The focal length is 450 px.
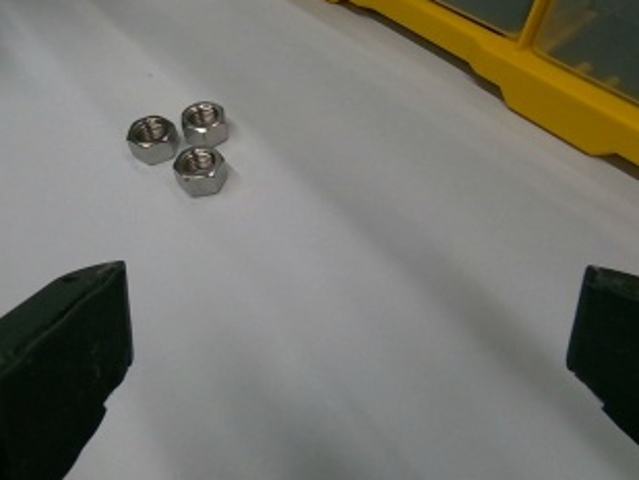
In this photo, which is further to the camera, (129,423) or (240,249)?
(240,249)

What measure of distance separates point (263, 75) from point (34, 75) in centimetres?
13.6

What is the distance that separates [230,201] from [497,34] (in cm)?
17.0

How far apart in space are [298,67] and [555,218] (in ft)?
0.53

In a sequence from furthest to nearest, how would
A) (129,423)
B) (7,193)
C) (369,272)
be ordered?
(7,193) → (369,272) → (129,423)

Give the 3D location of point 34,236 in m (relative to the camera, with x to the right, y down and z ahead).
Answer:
(-0.124, -0.001, 0.190)

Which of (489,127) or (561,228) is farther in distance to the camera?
(489,127)

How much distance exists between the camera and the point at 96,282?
0.08 metres

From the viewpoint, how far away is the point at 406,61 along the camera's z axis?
0.27 metres

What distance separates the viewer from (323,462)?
141mm

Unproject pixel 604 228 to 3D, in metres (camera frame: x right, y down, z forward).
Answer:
(0.122, -0.005, 0.196)

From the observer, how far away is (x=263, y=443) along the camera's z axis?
0.472ft

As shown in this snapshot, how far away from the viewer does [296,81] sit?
255mm

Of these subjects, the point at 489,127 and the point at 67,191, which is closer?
the point at 67,191

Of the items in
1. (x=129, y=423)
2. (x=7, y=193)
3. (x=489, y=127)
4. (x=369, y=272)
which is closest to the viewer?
(x=129, y=423)

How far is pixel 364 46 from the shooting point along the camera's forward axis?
0.28 metres

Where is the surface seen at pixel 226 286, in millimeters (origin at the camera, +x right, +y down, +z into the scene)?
(-37, 18, 177)

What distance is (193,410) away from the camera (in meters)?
0.15

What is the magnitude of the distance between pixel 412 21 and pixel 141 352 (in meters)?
0.24

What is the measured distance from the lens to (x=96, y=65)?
264 millimetres

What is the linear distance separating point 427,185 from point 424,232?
0.091 feet

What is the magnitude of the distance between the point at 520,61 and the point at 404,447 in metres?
0.20

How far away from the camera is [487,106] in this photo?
24.5cm
